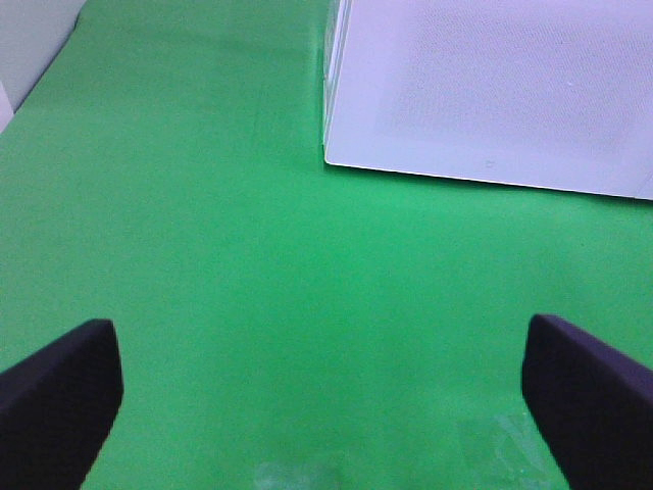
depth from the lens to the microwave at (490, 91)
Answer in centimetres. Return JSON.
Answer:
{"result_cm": 45.1}
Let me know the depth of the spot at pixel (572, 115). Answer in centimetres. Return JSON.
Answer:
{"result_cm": 46.7}
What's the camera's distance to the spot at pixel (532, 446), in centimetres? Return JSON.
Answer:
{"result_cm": 35.8}
